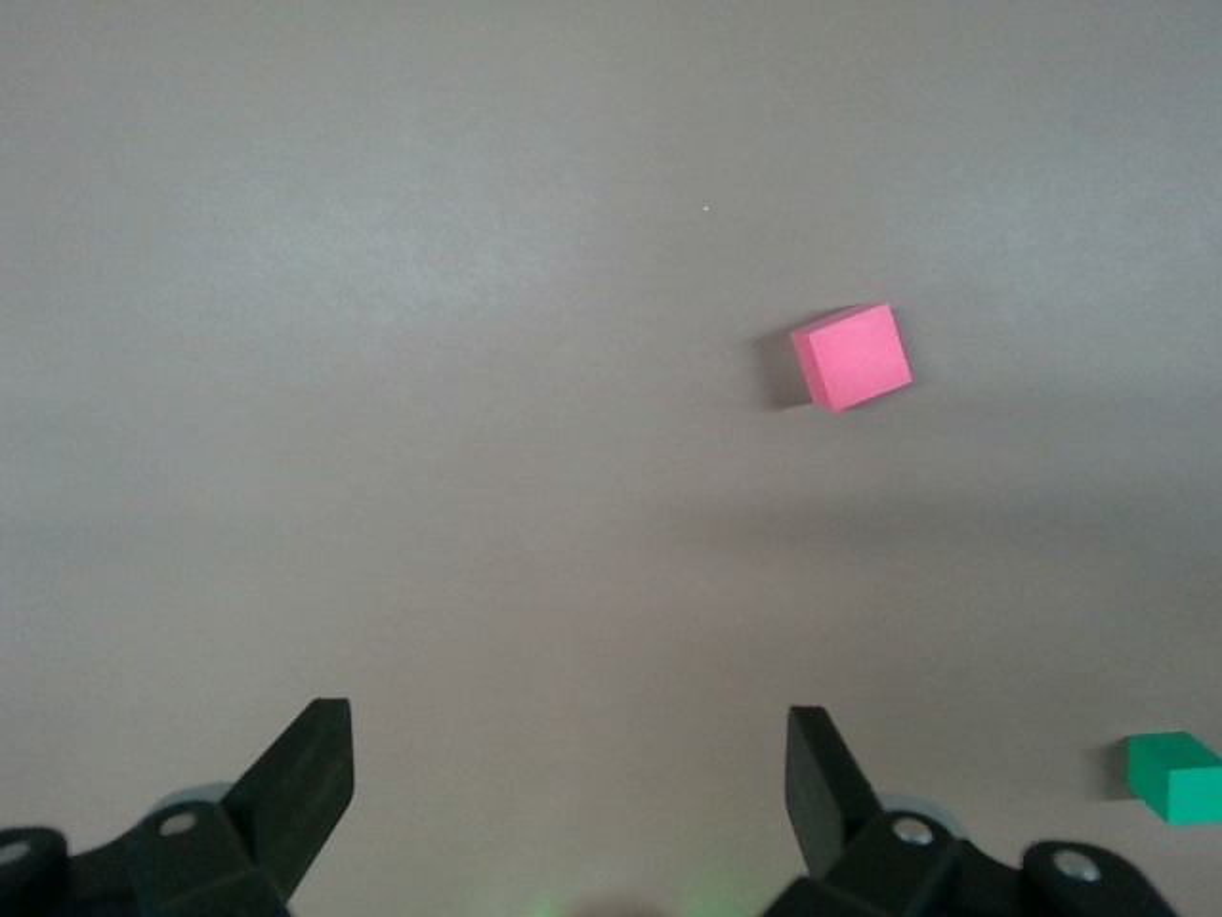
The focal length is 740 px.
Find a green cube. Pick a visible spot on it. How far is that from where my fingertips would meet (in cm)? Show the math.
Where the fingertips would meet: at (570, 746), depth ≈ 16.4 cm
Green cube: at (1173, 768), depth ≈ 59.2 cm
Ahead = object depth - fingertip depth = 59.2 - 16.4 = 42.8 cm
Right of the fingertips ≈ 45.9 cm
Down from the fingertips ≈ 18.1 cm
Total distance = sqrt(ahead^2 + right^2 + down^2) = sqrt(42.8^2 + 45.9^2 + 18.1^2) = 65.3 cm
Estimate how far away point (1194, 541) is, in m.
0.599
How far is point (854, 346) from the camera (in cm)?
51.6
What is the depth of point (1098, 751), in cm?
63.8
